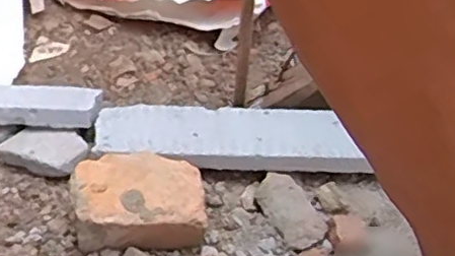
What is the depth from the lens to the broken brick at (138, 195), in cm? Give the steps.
Edge pixels: (71, 202), (205, 202)
Real size across the line of sight ≈ 11.6 cm
Apparent size = 205 - 71 = 134 px
Focal length ≈ 650 px
Depth = focal length × real size / apparent size = 650 × 11.6 / 134 = 56.3 cm
